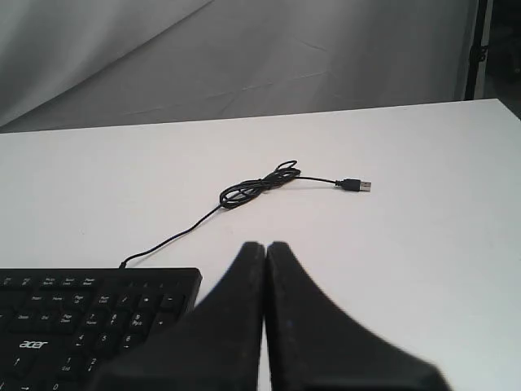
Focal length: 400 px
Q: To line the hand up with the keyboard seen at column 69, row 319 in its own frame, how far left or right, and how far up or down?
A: The gripper should go 15.2 cm left and 14.5 cm down.
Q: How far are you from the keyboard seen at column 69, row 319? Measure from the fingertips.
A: 26.8 cm, roughly.
